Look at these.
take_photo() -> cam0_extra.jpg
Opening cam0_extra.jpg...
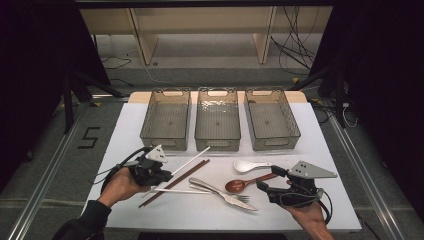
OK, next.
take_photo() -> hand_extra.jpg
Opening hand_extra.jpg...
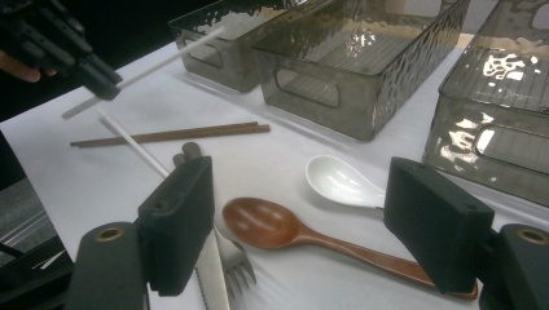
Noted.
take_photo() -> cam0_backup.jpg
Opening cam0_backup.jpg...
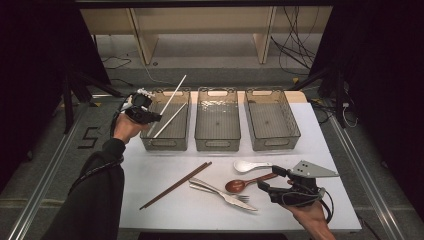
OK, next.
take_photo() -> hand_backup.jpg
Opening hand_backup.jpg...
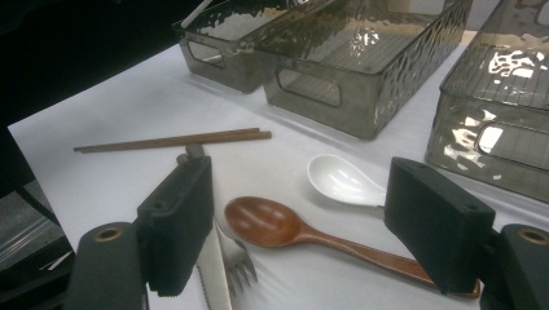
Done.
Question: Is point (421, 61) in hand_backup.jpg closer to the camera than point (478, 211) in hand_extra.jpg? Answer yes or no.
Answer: no

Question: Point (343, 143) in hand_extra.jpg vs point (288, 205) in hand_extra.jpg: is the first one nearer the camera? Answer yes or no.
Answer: no

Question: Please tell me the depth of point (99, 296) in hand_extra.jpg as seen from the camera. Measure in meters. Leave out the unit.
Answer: 0.047

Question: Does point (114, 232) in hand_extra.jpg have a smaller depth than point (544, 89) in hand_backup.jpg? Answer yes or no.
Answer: yes

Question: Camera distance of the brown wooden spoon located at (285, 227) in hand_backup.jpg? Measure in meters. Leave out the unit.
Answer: 0.215

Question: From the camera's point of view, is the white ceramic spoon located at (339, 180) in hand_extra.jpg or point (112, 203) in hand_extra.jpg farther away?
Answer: point (112, 203) in hand_extra.jpg

